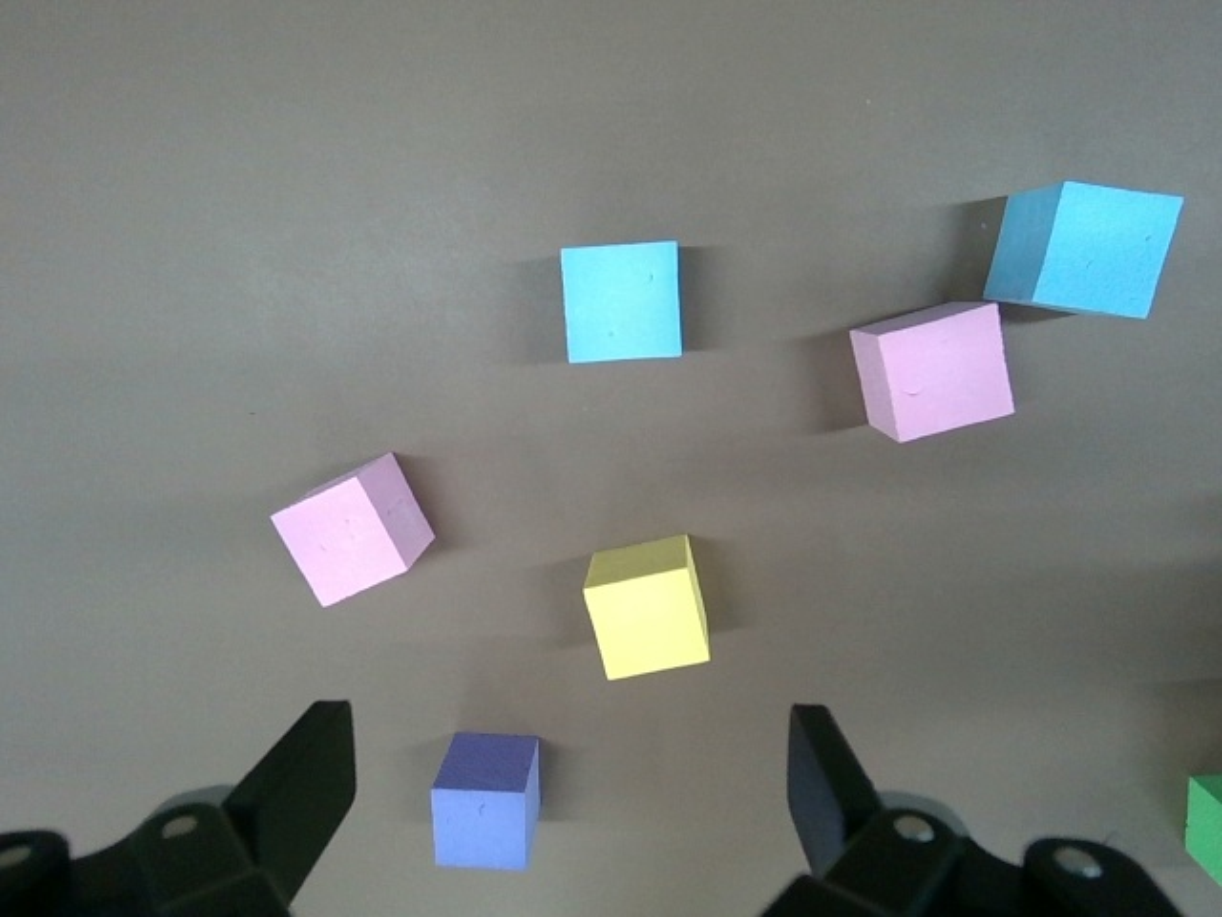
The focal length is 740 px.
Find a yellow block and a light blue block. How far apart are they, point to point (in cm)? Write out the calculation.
Yellow block: pixel (642, 587), depth ≈ 42.4 cm
Light blue block: pixel (621, 287), depth ≈ 38.6 cm
Difference across the image ≈ 16.3 cm
Depth difference = 42.4 - 38.6 = 3.8 cm
Straight-line distance = sqrt(difference across the image^2 + depth difference^2) = sqrt(16.3^2 + 3.8^2) = 16.7 cm
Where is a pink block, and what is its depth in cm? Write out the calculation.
Pixel: (358, 530)
Opposite edges: (297, 562), (414, 503)
Span in pixels = sqrt((414 - 297)^2 + (562 - 503)^2) = 131 px
Physical span ≈ 7.7 cm
Distance = focal length * physical span / span in pixels = 740 * 7.7 / 131 = 43.5 cm
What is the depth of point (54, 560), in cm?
50.5
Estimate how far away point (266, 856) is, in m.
0.116
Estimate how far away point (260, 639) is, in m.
0.513
